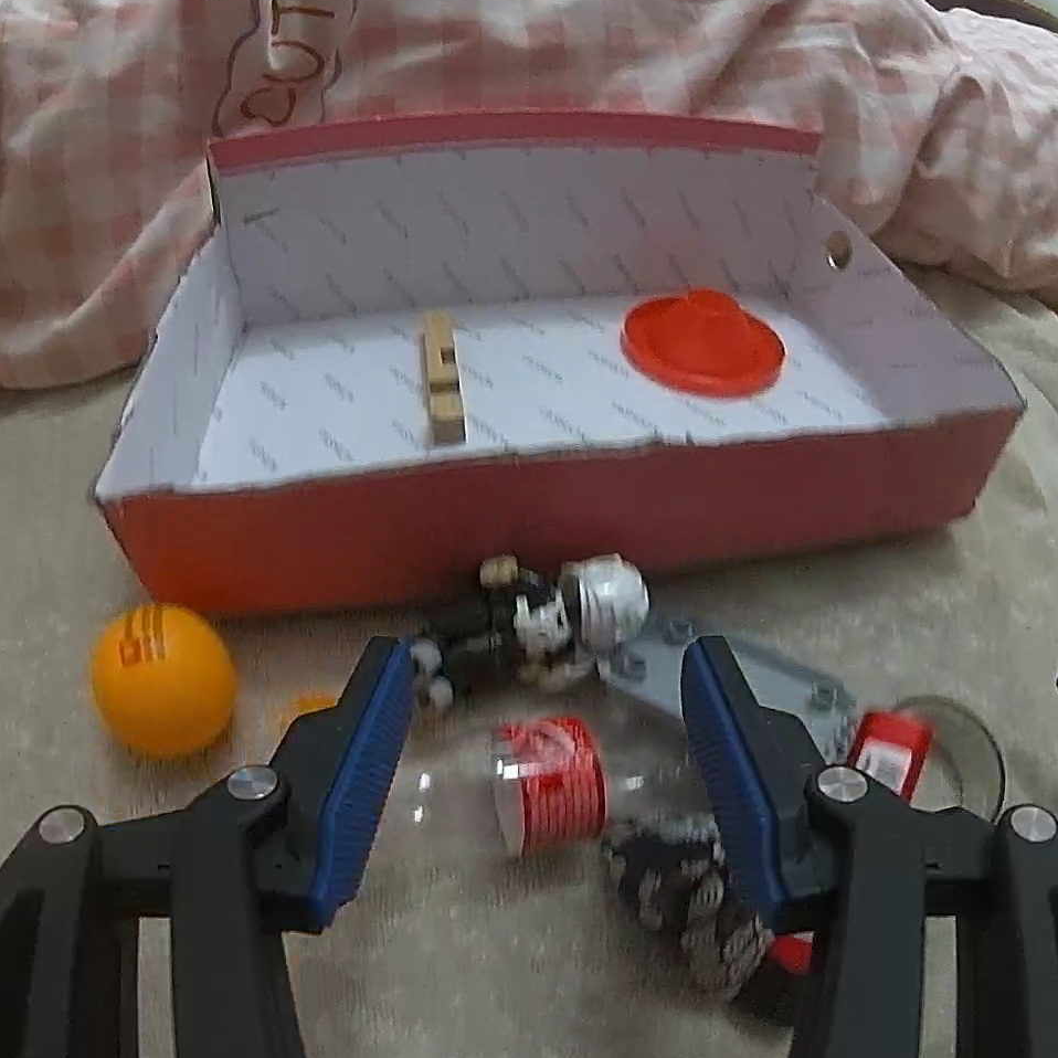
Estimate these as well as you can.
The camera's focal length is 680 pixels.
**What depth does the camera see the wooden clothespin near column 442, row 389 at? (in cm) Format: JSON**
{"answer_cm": 24.2}

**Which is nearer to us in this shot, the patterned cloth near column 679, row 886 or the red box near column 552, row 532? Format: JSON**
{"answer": "patterned cloth"}

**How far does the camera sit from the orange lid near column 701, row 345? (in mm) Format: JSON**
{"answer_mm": 264}

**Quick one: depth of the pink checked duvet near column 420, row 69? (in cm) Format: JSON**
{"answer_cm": 25.0}

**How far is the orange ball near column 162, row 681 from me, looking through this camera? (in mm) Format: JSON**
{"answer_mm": 135}

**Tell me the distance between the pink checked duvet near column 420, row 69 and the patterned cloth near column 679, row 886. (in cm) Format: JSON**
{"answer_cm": 30.0}

